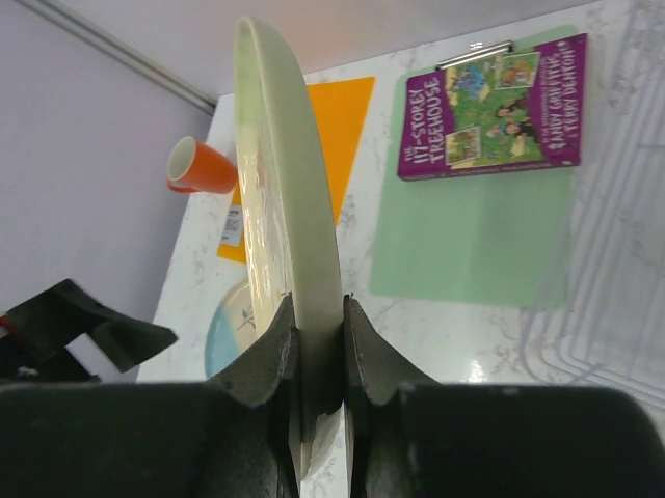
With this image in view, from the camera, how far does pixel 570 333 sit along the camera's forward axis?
364 mm

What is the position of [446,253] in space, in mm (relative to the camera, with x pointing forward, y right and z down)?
(459, 131, 4)

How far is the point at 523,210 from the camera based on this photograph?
0.417 meters

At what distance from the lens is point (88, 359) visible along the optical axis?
0.789 metres

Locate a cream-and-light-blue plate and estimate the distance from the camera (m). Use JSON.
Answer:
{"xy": [223, 322], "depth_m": 0.594}

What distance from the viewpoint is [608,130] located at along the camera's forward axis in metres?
0.385

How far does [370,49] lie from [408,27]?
77 millimetres

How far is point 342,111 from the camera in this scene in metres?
0.621

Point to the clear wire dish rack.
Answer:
(613, 259)

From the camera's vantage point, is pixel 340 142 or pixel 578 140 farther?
pixel 340 142

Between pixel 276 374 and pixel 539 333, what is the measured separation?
36.8 cm

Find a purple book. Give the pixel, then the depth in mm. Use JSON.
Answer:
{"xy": [495, 104], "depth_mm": 437}

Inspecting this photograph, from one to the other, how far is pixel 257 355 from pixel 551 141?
1.312 ft

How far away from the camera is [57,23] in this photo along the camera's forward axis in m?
0.685

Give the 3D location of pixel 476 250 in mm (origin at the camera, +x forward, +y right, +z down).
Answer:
(437, 157, 1)

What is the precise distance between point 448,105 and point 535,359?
11.55 inches

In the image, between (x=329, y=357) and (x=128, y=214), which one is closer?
(x=329, y=357)

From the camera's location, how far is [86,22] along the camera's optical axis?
69.9 cm

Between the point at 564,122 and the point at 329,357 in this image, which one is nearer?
the point at 329,357

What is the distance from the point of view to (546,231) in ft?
1.305
